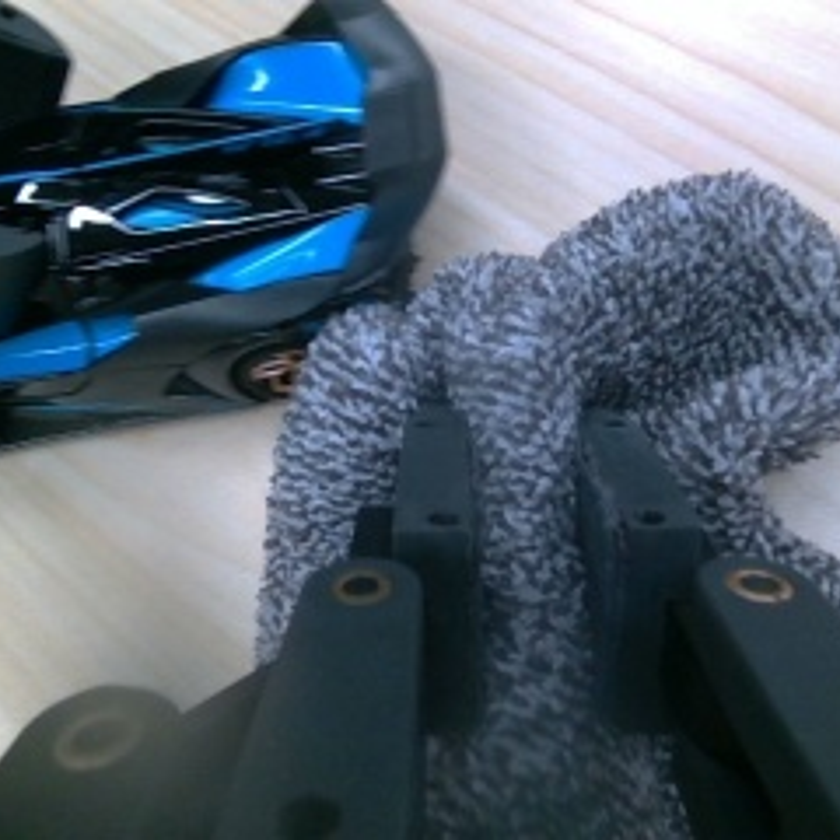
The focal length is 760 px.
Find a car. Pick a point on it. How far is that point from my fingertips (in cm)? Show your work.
Where the fingertips would meet: at (507, 463), depth ≈ 11.2 cm
Car: at (218, 194), depth ≈ 12.7 cm
Ahead = object depth - fingertip depth = 12.7 - 11.2 = 1.5 cm
Right of the fingertips ≈ -4.7 cm
Down from the fingertips ≈ -4.4 cm
Total distance = sqrt(ahead^2 + right^2 + down^2) = sqrt(1.5^2 + (-4.7)^2 + (-4.4)^2) = 6.6 cm
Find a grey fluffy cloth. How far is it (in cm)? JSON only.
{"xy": [691, 316], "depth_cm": 8.8}
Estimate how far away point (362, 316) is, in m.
0.098
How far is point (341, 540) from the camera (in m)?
0.090
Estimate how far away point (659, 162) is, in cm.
15.1
